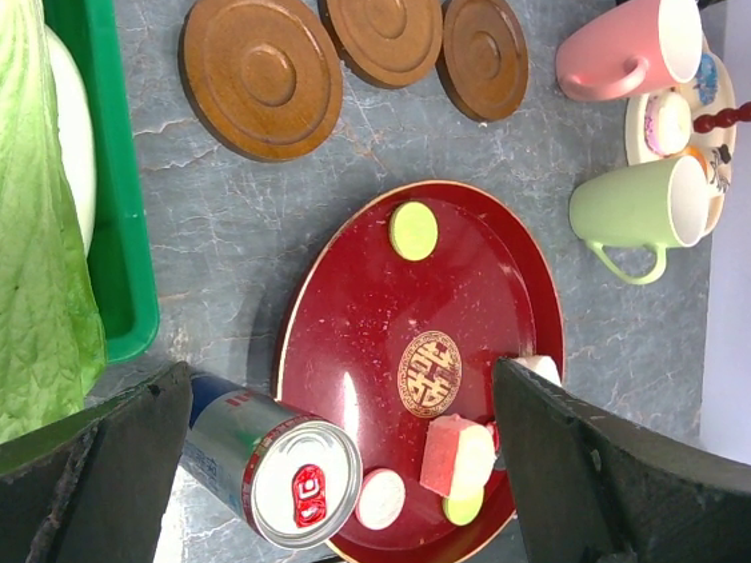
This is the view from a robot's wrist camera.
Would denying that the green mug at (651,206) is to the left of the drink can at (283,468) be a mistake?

No

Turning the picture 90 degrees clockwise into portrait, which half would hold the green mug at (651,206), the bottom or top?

Bottom

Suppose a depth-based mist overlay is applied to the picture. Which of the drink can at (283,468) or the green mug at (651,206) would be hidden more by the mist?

The green mug

